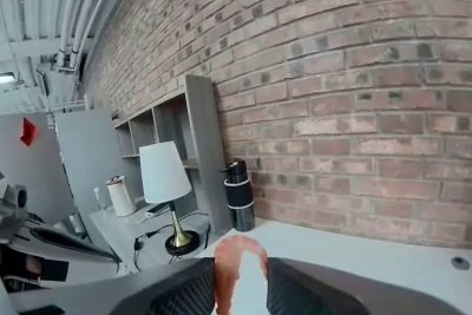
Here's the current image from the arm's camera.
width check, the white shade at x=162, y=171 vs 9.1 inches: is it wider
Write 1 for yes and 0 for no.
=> 0
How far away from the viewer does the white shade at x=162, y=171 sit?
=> 20 inches
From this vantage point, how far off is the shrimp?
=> 5 inches
